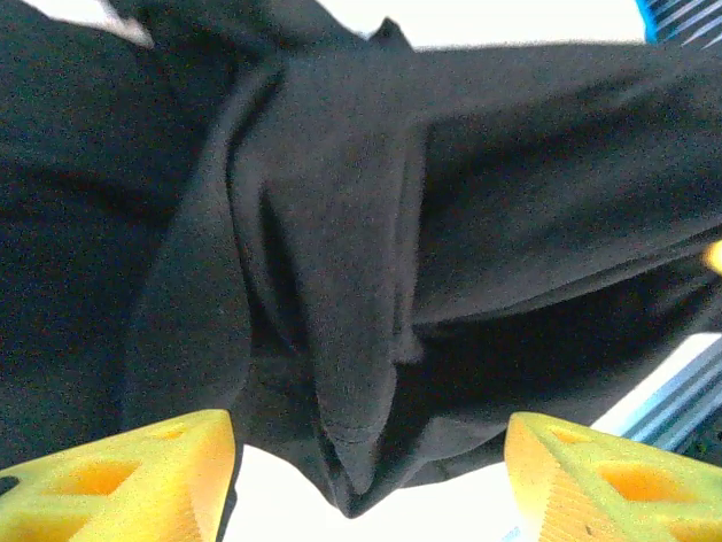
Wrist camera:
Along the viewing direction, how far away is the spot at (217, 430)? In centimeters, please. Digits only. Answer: 8.6
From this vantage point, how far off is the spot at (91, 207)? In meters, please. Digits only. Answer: 0.206
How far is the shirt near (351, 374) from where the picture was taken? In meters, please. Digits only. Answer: 0.146
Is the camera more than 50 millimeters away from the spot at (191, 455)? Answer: yes
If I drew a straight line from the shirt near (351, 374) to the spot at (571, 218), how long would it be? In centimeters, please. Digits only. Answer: 8.2
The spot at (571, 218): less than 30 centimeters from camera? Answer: yes
